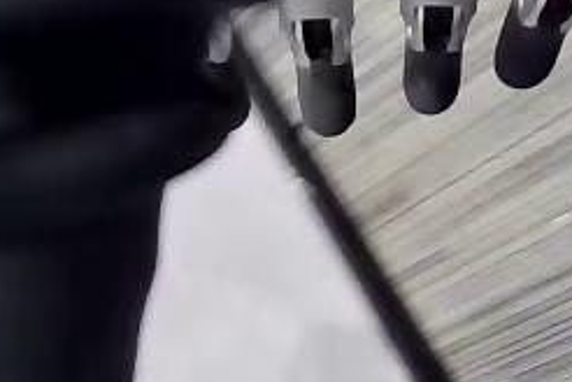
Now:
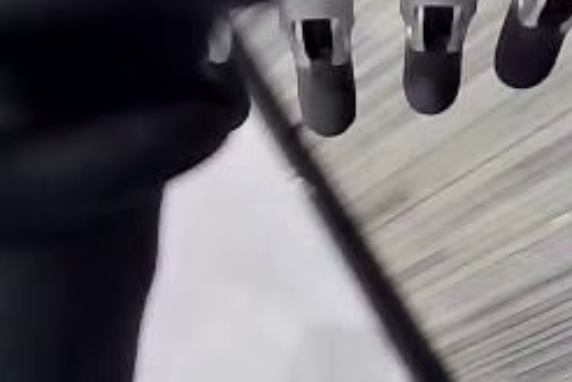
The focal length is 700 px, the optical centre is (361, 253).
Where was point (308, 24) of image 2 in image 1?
on the gripper
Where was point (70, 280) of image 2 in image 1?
on the gripper
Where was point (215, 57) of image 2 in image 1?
on the gripper
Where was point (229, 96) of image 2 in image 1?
on the gripper
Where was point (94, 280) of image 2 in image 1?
on the gripper
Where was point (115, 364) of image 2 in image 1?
on the gripper
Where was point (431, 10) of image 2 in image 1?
on the gripper
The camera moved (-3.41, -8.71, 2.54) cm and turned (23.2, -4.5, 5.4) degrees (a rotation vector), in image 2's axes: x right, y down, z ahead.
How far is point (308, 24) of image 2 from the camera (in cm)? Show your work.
Same point in image 1: it moves with the camera, so can't triangulate
Estimated depth ≈ 15.9 cm
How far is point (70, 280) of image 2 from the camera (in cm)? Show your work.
Same point in image 1: it moves with the camera, so can't triangulate
Estimated depth ≈ 5.5 cm
